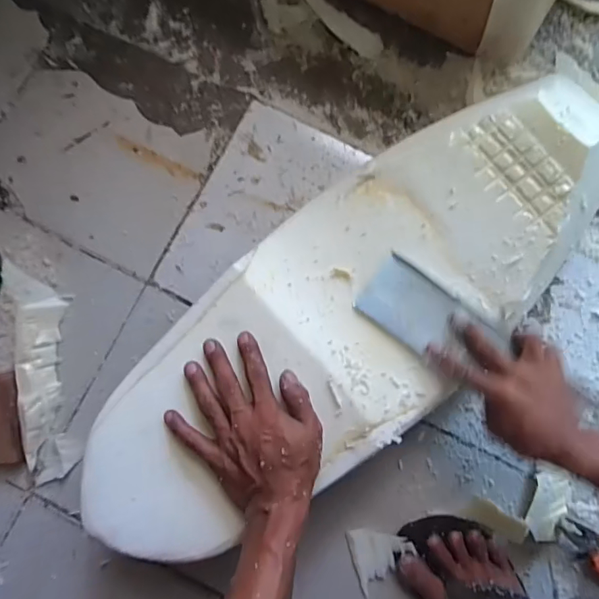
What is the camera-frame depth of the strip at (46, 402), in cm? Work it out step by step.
Opposite edges: (38, 300), (53, 481)
True size parallel to the image plane ≈ 23.1 cm
Apparent size = sqrt((53 - 38)^2 + (481 - 300)^2) = 182 px
Focal length ≈ 480 px
Depth = focal length * true size / apparent size = 480 * 23.1 / 182 = 60.9 cm
